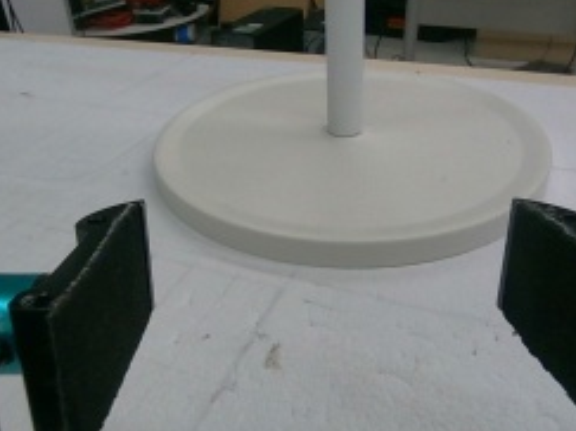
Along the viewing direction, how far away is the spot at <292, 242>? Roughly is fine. Around 0.20 m.
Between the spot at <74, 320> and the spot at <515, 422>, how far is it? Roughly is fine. Around 0.13 m.
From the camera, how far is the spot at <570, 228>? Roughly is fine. Around 0.09 m.
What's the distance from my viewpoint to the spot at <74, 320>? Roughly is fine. Around 0.07 m.
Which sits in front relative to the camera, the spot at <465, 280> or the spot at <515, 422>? The spot at <515, 422>.
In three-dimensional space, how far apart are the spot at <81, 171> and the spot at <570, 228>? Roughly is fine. Around 0.25 m.
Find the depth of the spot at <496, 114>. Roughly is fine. Around 0.29 m.
